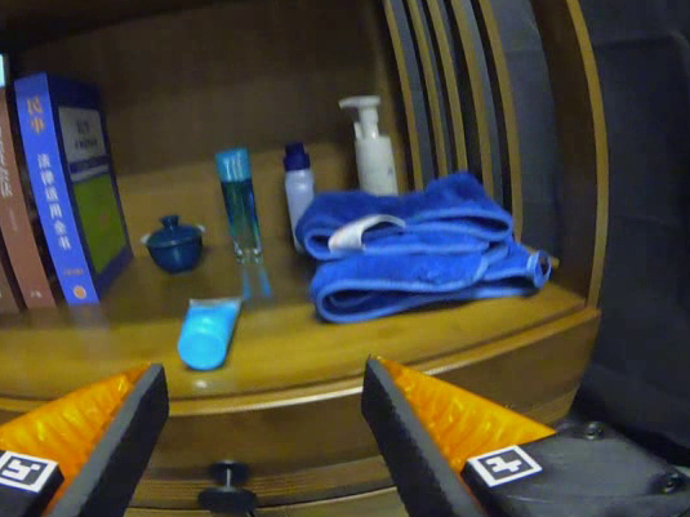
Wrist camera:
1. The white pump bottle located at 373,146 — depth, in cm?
45.9cm
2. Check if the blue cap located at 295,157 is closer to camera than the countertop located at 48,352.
nope
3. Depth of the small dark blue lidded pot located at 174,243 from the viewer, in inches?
16.5in
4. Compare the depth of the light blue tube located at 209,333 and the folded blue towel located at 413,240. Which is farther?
the folded blue towel
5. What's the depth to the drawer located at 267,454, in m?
0.234m
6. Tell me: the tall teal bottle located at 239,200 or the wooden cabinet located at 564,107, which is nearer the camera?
the wooden cabinet
